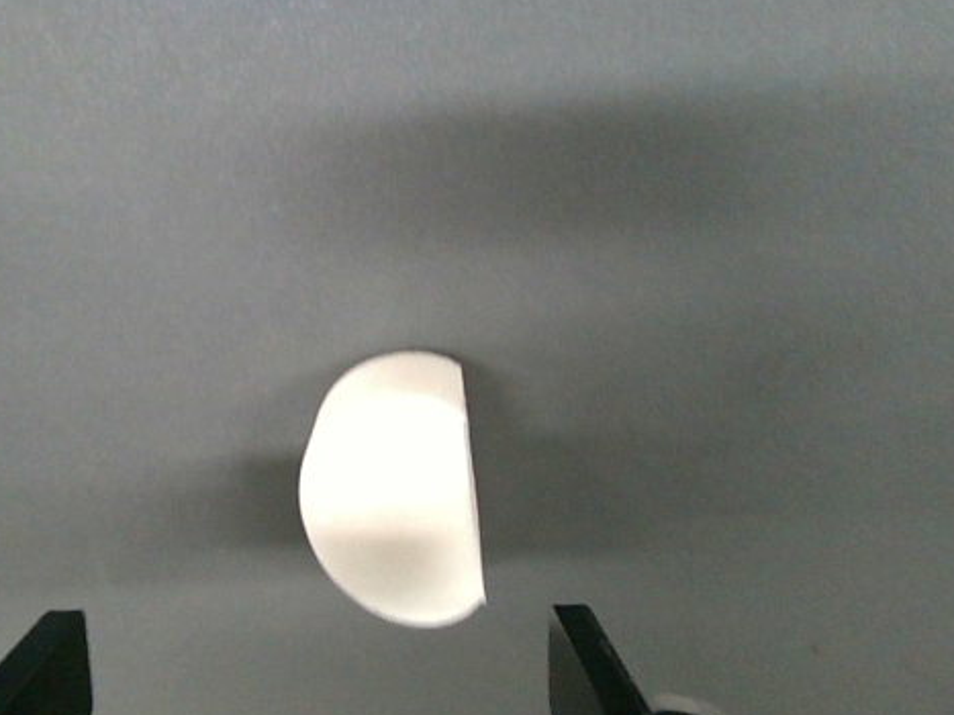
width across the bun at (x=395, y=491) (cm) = 4.4
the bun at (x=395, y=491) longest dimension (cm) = 6.7
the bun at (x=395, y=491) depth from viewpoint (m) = 0.191
